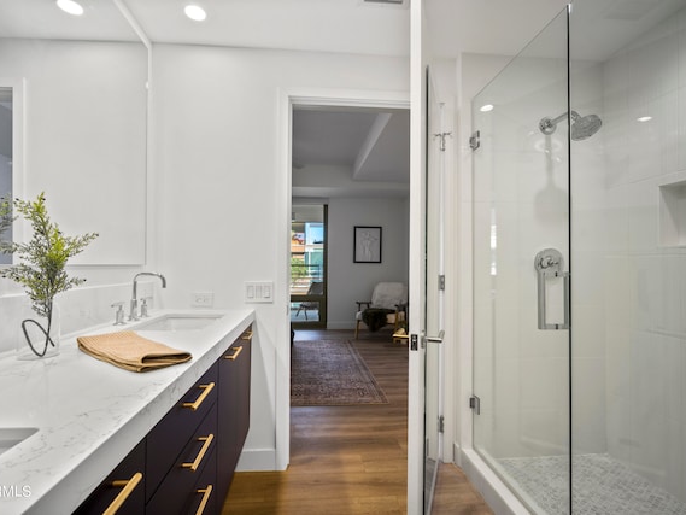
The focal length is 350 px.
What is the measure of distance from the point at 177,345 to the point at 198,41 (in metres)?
1.75

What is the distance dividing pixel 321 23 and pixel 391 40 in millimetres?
405

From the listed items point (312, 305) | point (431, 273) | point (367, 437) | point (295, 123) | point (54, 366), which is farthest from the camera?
point (312, 305)

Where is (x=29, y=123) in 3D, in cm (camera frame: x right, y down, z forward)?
(-106, -45, 113)

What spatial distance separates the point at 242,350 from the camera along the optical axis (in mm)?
1689

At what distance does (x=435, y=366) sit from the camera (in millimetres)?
1702

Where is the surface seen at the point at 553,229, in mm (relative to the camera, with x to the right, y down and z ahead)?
(1075, -142, 1829)

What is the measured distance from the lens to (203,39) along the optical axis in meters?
1.94

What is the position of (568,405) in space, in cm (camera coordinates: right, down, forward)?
(110, 73, 175)

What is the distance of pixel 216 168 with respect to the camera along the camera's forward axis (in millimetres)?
1995

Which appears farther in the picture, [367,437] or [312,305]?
[312,305]

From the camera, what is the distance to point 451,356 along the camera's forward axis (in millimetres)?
2083

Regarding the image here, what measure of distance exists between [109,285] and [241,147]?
1.01 m

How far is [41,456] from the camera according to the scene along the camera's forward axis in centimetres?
48

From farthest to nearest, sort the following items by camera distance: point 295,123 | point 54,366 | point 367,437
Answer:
point 295,123, point 367,437, point 54,366

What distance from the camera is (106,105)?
1.54m

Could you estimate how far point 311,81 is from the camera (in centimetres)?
205

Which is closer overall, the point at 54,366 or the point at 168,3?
the point at 54,366

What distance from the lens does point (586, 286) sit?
6.02ft

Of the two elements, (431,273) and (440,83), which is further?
(440,83)

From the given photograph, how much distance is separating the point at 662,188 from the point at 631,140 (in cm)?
28

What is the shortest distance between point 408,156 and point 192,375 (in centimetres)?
399

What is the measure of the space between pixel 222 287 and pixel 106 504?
1503 millimetres
